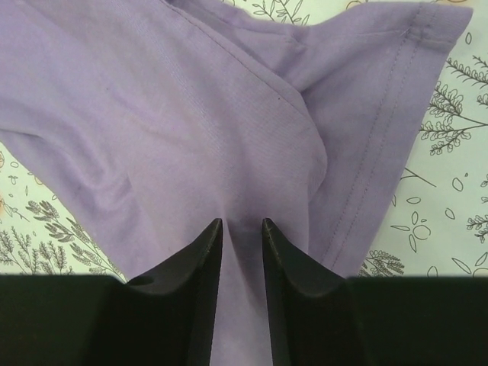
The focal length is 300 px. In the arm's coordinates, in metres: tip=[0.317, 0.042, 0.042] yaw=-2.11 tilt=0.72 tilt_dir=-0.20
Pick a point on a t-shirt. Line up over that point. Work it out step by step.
T-shirt: pixel (168, 116)
Where the gripper would land: (251, 214)
Error right in the picture ≈ -0.050 m
Error up in the picture ≈ 0.054 m
Picture right, in the arm's axes = (cos(yaw), sin(yaw)) = (cos(-2.11), sin(-2.11)) = (-0.513, -0.858)
Picture up, in the arm's axes = (-sin(yaw), cos(yaw)) = (0.858, -0.513)
Move = error right × picture right + error up × picture up = -0.050 × (-0.513, -0.858) + 0.054 × (0.858, -0.513) = (0.072, 0.015) m
Goal = tip + move = (0.317, 0.042) + (0.072, 0.015) = (0.389, 0.057) m
Length of the move = √(0.072² + 0.015²) = 0.074 m
Already lined up (within 0.02 m)? 0.074 ≥ 0.02, so no
